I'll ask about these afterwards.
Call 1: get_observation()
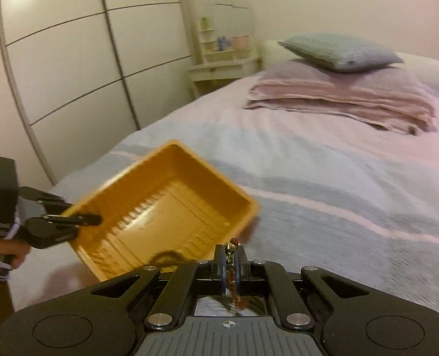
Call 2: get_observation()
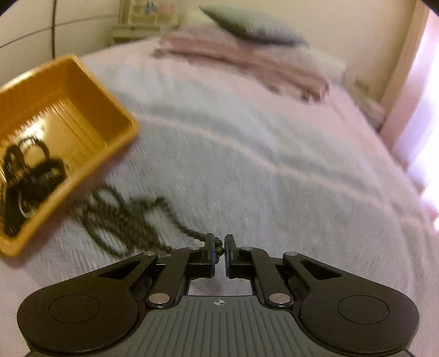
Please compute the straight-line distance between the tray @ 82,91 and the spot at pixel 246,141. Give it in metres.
0.3 meters
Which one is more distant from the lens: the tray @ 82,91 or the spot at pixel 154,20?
The spot at pixel 154,20
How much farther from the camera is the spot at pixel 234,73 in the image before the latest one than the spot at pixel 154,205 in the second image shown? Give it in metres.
1.6 meters
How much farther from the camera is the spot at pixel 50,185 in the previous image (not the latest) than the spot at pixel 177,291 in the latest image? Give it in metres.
1.3 meters
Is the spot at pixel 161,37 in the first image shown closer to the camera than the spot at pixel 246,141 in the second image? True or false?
False
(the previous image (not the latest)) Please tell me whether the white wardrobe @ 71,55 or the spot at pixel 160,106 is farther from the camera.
The spot at pixel 160,106
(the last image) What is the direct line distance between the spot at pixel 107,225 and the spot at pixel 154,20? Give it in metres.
2.1 meters
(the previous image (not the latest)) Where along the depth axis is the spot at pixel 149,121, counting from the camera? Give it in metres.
2.0 meters
